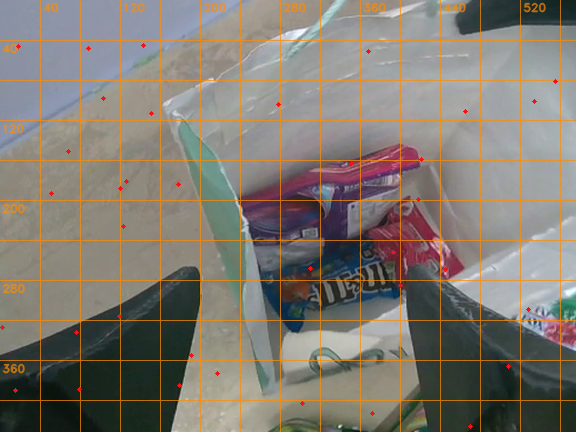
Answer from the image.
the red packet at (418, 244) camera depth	0.40 m
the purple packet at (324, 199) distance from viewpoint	0.32 m
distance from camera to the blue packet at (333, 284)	0.39 m
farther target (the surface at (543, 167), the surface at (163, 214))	the surface at (163, 214)
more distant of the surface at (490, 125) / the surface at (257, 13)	the surface at (257, 13)
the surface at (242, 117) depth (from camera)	0.23 m
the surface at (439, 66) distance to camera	0.27 m
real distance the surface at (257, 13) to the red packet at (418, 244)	0.33 m
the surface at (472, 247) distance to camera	0.38 m
